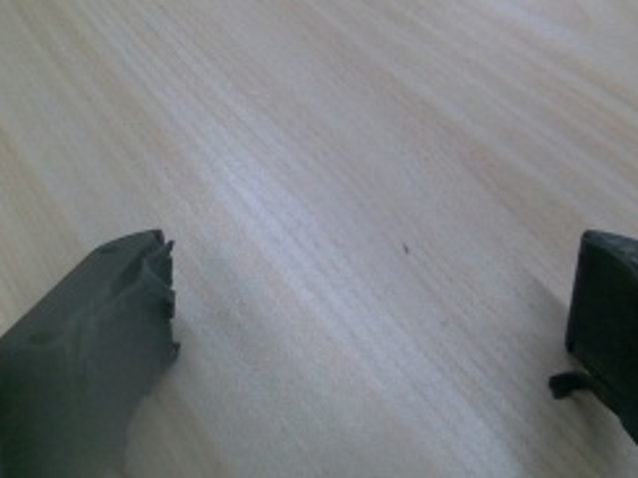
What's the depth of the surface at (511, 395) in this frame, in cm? 10.0 cm
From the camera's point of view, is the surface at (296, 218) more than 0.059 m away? yep
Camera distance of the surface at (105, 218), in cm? 11.8 cm
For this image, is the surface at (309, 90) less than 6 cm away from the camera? nope
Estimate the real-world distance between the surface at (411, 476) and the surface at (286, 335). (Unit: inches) 1.3 in
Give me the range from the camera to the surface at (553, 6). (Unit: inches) 5.9 in
